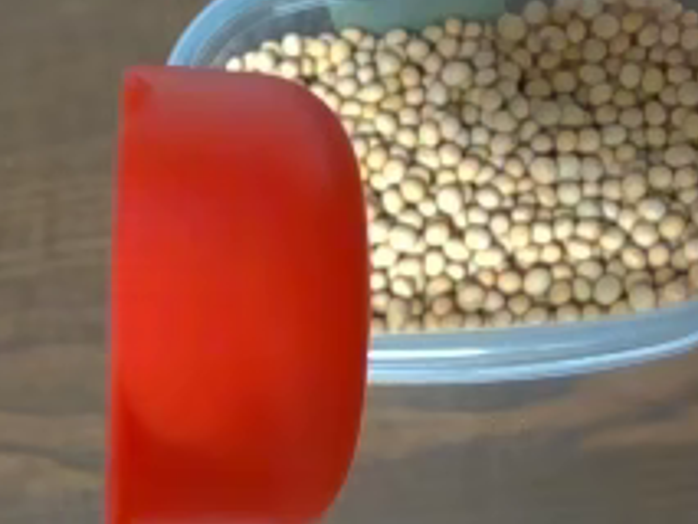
The z-distance from the camera to point (x=411, y=158) is 31.0 centimetres.
The z-distance from the camera to point (x=8, y=443) is 36.3 centimetres.
The z-distance from the camera to point (x=407, y=83) is 31.9 centimetres.
The z-distance from the camera to point (x=388, y=329) is 29.9 centimetres.
The z-distance from the camera to point (x=67, y=155) is 38.8 centimetres.
The z-distance from the camera to point (x=99, y=394) is 36.3 centimetres.
From the lens, point (x=27, y=296) is about 37.6 centimetres away.
